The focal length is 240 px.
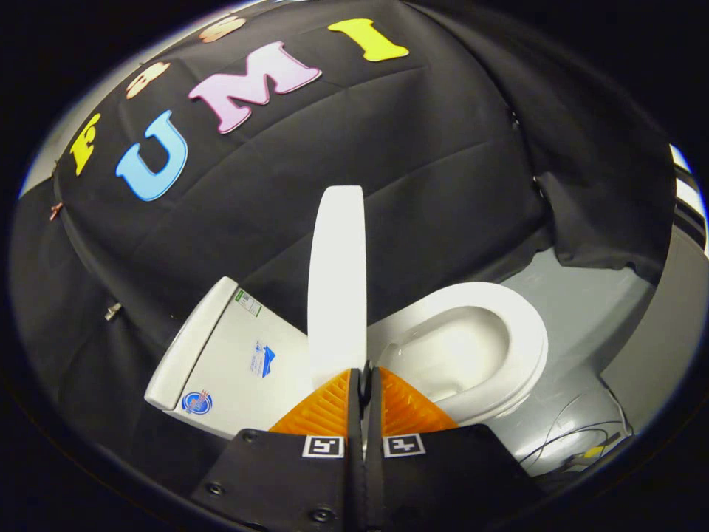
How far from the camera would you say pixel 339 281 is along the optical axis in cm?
14.5

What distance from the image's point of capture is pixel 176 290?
0.746m

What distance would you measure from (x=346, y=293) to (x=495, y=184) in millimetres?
890

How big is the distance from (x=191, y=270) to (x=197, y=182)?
0.364 meters

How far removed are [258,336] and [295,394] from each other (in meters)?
0.171

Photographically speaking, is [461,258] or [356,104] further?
[461,258]

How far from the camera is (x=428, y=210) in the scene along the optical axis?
76.1 centimetres

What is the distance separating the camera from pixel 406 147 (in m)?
0.640

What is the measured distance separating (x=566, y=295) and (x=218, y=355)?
4.171ft

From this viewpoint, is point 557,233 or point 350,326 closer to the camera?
point 350,326

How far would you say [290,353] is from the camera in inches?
20.53

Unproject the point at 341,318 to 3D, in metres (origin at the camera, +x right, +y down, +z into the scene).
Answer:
(-0.008, 0.036, 0.140)

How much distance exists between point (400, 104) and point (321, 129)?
0.266 metres

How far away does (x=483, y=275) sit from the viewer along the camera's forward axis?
1001 mm

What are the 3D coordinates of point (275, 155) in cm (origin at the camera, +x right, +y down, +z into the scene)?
(-23.2, -36.8, 59.5)

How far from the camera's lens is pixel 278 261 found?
0.760 m

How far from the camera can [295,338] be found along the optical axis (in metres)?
0.567

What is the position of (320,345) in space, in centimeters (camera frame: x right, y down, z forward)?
(-2.1, 5.6, 13.8)

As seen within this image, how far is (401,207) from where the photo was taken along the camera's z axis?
29.16 inches

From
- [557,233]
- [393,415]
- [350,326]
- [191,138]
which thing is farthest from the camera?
[557,233]

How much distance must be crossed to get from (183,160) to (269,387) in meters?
0.783

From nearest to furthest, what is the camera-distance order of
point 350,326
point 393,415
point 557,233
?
1. point 393,415
2. point 350,326
3. point 557,233
